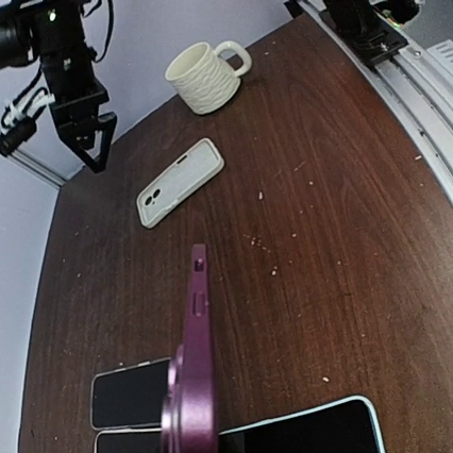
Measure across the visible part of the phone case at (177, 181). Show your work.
Actual span ~ 15.5 cm
Opposite edges: (139, 214), (217, 149)
Span in the image = sqrt((217 - 139)**2 + (214 - 149)**2) = 102 px
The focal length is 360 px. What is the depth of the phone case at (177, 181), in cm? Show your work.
Distance from the camera = focal length * actual span / span in the image = 360 * 15.5 / 102 = 54.7 cm
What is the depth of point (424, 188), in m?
0.28
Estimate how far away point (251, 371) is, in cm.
32.5
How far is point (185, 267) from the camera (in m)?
0.44
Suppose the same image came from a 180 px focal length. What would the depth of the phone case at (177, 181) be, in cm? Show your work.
Distance from the camera = focal length * actual span / span in the image = 180 * 15.5 / 102 = 27.4 cm
